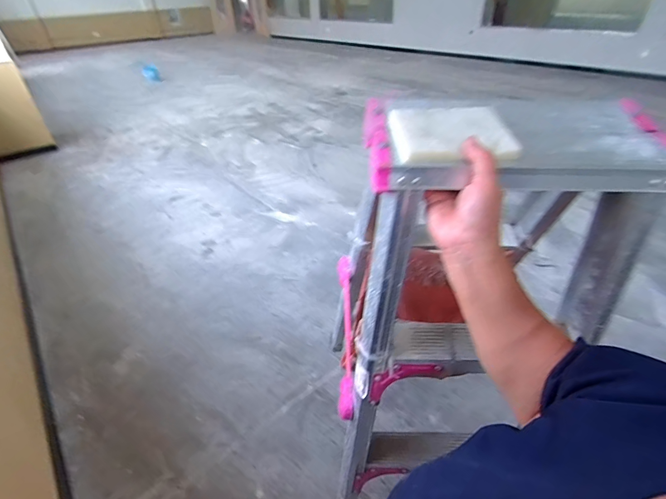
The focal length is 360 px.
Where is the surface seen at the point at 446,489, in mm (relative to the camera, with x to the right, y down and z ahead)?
(98, 206, 312)

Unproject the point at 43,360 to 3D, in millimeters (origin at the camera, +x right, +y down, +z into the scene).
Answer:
(-1313, 505, 1651)

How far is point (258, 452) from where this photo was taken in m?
1.328

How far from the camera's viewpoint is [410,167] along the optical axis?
371mm

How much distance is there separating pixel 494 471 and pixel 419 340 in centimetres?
25.9

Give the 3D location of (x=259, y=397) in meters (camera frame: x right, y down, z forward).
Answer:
(-0.306, 0.614, 1.508)

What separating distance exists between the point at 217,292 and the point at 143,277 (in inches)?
18.53

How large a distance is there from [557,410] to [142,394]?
5.379 feet

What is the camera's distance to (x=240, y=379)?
1560 mm

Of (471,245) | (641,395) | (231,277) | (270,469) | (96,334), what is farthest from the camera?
(231,277)

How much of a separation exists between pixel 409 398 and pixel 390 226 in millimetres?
1262

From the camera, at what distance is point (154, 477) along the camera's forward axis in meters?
1.278

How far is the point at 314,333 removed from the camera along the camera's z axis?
1760mm

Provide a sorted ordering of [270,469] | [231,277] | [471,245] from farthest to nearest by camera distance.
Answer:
[231,277] → [270,469] → [471,245]

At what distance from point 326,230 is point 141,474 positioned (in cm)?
160.0

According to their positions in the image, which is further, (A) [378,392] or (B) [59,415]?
(B) [59,415]

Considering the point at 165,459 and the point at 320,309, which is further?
the point at 320,309

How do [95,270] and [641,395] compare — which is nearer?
[641,395]

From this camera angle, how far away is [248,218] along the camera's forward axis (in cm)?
263.1

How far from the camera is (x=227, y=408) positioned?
1462 mm

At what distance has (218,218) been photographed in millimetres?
2668

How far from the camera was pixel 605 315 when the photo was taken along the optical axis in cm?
47.4

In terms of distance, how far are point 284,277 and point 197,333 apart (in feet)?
1.805
